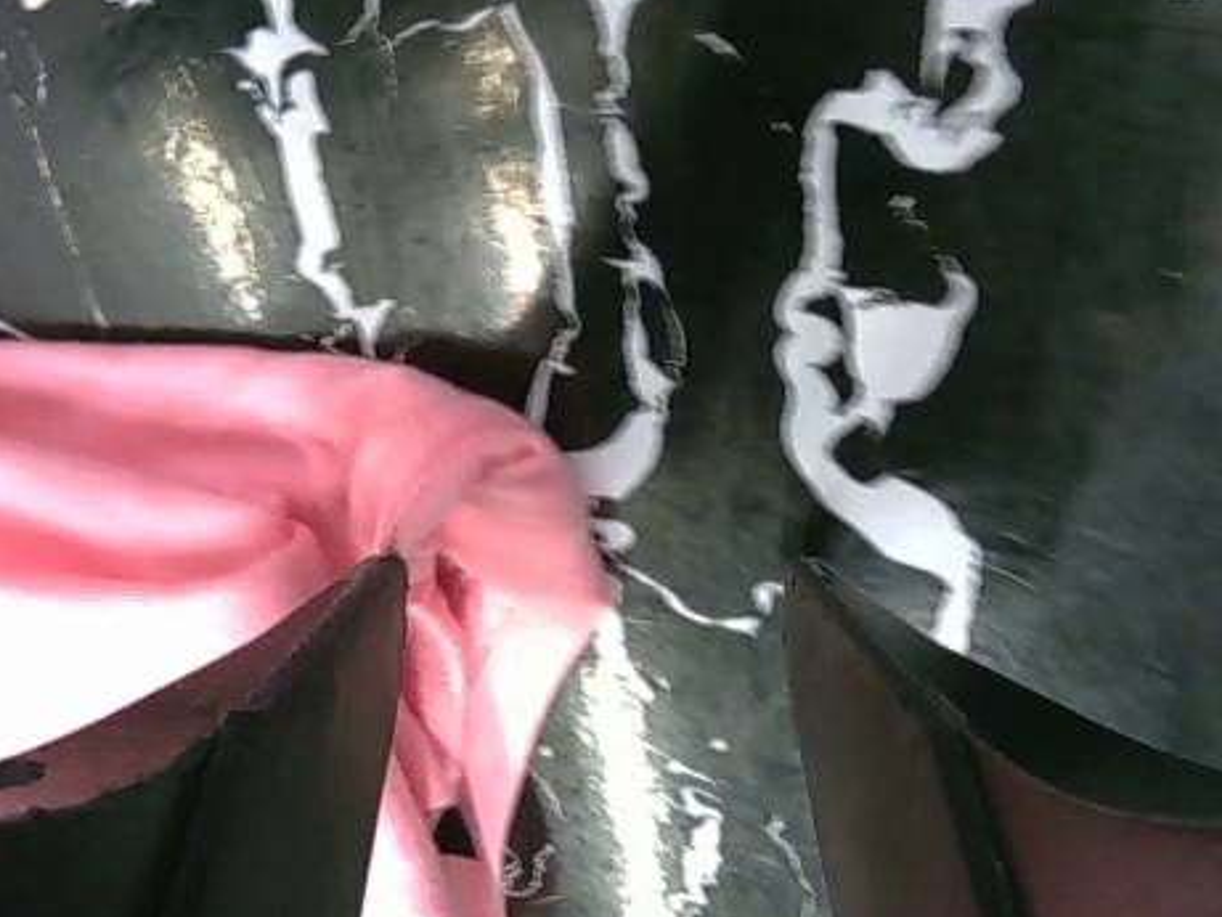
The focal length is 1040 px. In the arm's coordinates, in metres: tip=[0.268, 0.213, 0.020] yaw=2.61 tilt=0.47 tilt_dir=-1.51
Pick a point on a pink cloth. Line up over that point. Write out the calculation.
Pink cloth: at (1, 541)
Going straight down, the gripper lands at: (604, 549)
Gap right in the picture ≈ -0.084 m
Gap up in the picture ≈ 0.004 m
Picture right, in the arm's axes = (cos(yaw), sin(yaw)) = (cos(2.61), sin(2.61)) = (-0.862, 0.507)
Picture up, in the arm's axes = (-sin(yaw), cos(yaw)) = (-0.507, -0.862)
Move = gap right * picture right + gap up * picture up = -0.084 * (-0.862, 0.507) + 0.004 * (-0.507, -0.862) = (0.070, -0.046) m
Target = tip + move = (0.268, 0.213) + (0.070, -0.046) = (0.338, 0.167) m
Length of the move = sqrt(0.070^2 + (-0.046)^2) = 0.084 m
Lined up before moving (within 0.02 m)? 0.084 >= 0.02, so no
